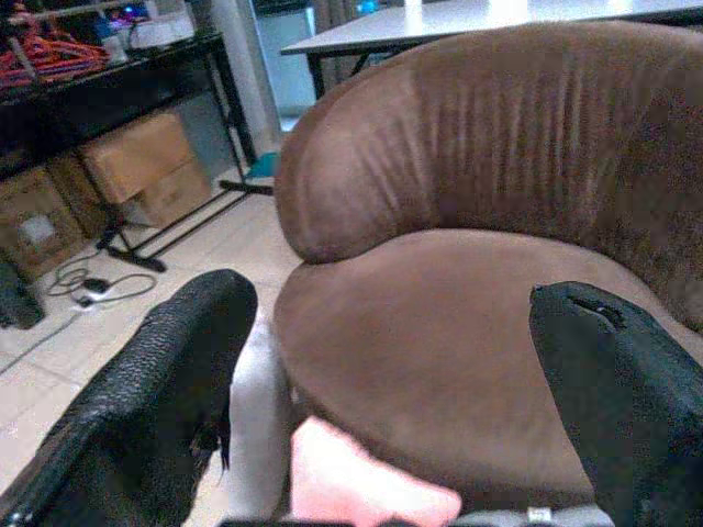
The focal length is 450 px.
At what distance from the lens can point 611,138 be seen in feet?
2.502

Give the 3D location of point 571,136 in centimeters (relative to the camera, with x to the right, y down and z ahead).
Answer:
(38.4, -22.7, 80.4)

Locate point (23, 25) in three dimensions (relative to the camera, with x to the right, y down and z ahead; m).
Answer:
(-1.041, -0.742, 1.398)

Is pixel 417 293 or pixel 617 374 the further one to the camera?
pixel 417 293

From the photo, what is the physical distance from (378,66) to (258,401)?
716mm

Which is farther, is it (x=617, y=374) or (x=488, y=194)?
(x=488, y=194)

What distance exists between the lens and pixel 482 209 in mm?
934

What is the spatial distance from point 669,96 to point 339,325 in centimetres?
63.0

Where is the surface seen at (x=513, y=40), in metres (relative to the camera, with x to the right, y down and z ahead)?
(0.302, -0.432, 0.865)

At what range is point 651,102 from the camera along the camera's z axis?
0.713 m

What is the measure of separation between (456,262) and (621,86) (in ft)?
1.321

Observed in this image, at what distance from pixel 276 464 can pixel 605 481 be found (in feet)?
2.839

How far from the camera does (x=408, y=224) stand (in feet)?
3.252

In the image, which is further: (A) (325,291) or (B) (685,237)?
(A) (325,291)

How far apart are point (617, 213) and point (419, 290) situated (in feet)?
1.204

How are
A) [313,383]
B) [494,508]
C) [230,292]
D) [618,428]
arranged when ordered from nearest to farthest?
[618,428]
[230,292]
[494,508]
[313,383]

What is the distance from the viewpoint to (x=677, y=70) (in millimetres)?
695

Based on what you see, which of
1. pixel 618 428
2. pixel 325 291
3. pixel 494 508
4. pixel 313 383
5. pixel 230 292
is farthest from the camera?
pixel 325 291

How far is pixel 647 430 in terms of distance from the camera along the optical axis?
0.215 feet

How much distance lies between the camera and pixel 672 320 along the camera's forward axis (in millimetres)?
674

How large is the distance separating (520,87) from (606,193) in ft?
0.833

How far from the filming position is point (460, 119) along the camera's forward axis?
89.4cm

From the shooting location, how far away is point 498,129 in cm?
86.8
